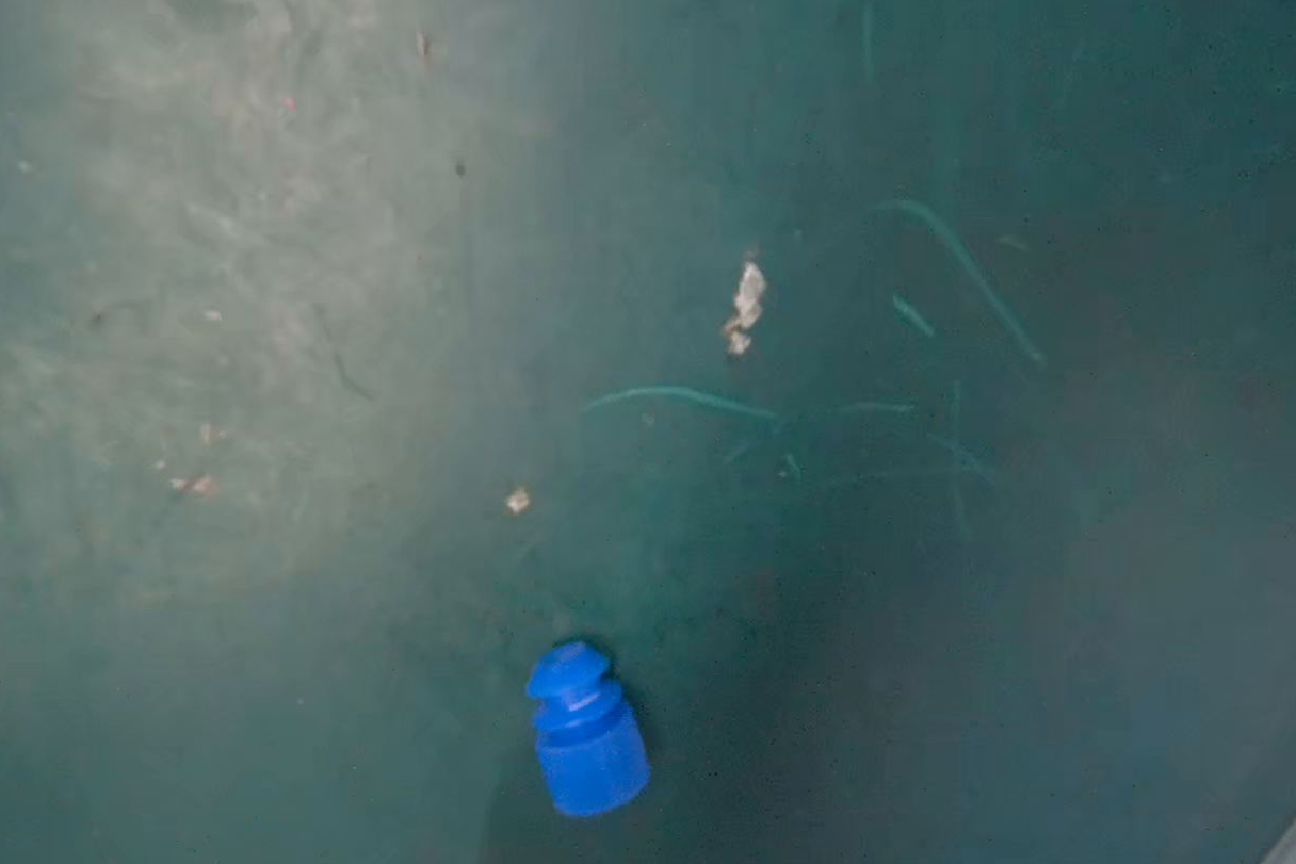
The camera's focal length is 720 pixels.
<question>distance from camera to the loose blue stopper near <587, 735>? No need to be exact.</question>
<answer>11 centimetres.</answer>
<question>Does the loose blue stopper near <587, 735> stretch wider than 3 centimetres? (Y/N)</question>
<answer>N.</answer>
